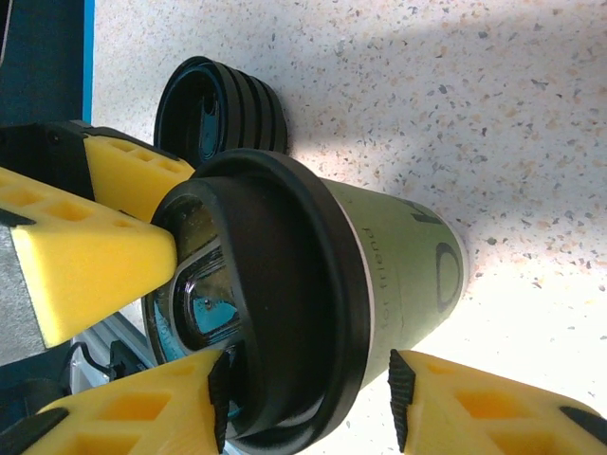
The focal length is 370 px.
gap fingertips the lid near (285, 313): 2.0 cm
